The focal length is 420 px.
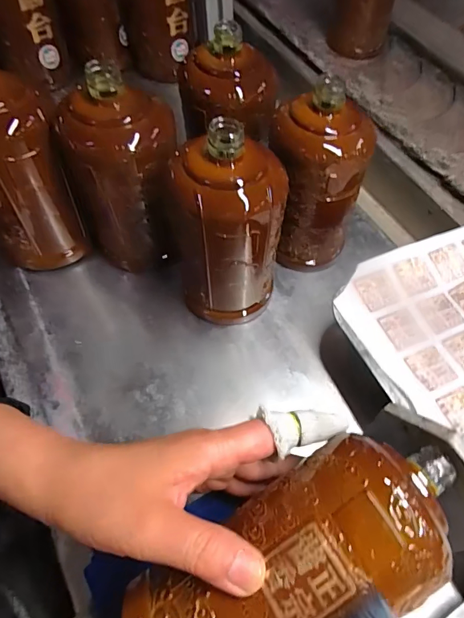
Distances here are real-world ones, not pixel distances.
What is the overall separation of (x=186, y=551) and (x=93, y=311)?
301 millimetres

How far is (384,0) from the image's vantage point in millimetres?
619

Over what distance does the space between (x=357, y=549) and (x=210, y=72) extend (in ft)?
1.266

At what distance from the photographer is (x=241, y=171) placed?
0.308 meters

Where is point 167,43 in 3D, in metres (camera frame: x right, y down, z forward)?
(-0.081, -0.360, 0.610)

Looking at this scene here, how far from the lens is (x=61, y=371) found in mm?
387

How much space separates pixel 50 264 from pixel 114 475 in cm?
29.7

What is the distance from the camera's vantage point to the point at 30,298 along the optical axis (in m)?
0.435

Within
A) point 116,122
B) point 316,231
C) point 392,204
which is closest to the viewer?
point 116,122

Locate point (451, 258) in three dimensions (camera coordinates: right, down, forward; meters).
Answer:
(0.218, -0.049, 0.394)

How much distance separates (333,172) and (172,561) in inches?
11.77

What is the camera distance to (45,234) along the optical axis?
42.5 centimetres

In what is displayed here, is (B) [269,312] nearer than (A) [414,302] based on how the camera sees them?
No

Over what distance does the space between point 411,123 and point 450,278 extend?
0.296 meters

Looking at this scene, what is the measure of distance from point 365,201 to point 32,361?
42.7cm

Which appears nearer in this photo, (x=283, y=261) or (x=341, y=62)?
(x=283, y=261)

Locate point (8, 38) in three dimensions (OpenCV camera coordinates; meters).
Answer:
(-0.270, -0.334, 0.585)

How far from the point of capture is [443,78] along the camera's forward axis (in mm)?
620

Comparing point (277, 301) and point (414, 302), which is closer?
point (414, 302)

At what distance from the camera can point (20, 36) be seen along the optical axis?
0.574 meters

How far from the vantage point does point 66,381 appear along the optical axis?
1.259 feet

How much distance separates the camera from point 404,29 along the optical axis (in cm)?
65.8

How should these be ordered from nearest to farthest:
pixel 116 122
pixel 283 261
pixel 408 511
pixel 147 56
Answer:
1. pixel 408 511
2. pixel 116 122
3. pixel 283 261
4. pixel 147 56
